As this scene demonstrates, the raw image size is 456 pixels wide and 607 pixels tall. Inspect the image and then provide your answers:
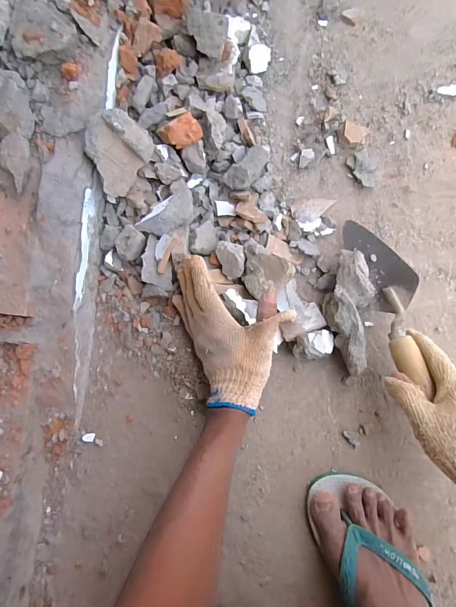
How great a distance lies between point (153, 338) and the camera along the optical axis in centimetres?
50.1

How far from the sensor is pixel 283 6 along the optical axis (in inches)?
21.42

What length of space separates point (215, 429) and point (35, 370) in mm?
226

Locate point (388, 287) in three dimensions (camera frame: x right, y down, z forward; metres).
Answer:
(0.207, -0.021, 0.475)

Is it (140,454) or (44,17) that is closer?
(44,17)

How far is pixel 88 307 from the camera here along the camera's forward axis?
47.8 centimetres

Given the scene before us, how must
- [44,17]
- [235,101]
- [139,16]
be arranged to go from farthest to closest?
[235,101] → [139,16] → [44,17]

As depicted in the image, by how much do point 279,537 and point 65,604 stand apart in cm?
28.7

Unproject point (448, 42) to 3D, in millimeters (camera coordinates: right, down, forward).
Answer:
(318, -377, 531)

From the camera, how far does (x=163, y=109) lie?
0.470 metres

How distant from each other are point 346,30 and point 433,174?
24.8 cm

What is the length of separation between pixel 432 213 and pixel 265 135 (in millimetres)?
260

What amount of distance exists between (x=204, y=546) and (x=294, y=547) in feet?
0.654

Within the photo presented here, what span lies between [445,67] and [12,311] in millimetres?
661

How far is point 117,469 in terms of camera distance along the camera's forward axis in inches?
19.20

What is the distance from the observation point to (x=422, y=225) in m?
0.511

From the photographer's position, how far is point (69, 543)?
477mm

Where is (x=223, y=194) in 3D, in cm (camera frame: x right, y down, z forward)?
(-0.7, -15.2, 51.3)

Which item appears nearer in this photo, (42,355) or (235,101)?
(42,355)

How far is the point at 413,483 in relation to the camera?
0.472 metres

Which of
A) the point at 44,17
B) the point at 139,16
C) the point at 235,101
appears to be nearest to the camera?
the point at 44,17

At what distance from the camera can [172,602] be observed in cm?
29.6
